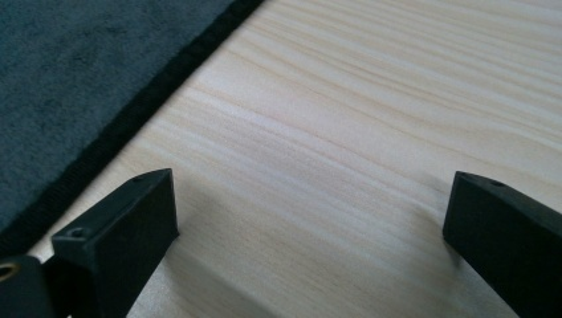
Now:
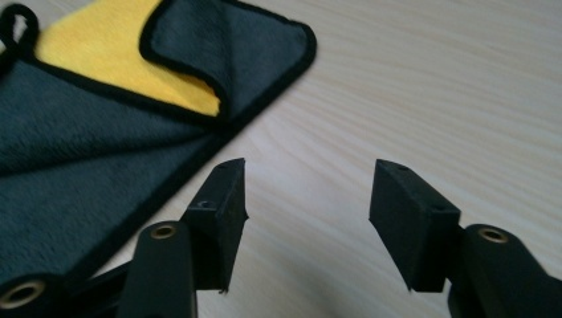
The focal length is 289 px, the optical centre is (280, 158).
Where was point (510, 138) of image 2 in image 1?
[481, 12]
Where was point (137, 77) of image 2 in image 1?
out of view
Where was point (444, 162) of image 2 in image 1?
[406, 42]
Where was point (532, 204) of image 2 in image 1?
[506, 78]
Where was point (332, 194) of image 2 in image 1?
[270, 84]
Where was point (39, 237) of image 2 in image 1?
out of view
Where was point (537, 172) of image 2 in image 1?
[511, 45]
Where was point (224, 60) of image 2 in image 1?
out of view
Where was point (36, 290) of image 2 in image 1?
on the gripper
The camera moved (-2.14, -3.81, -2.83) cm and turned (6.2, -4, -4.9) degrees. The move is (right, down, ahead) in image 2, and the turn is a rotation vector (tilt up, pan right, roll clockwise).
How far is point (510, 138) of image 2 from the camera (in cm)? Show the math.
Match in image 1: (481, 12)
Lens distortion: small
Corrected for the turn = (481, 12) rotated by (-6.2, 4, 4.9) degrees = (513, 61)
Disparity in y = 61 - 138 = -77 px
Pixels from centre = 61 - 158 = -97 px
Depth = (focal length · move down - pixels from centre · move ahead) / disparity = (289 · (-3.81) - (-97) · (-2.83)) / (-77) = (-1101.09 - 274.51) / (-77) = -1375.6 / (-77) = 17.9 cm
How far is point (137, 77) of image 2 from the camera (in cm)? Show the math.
Match in image 1: out of view, so can't triangulate
Estimated depth ≈ 20.5 cm
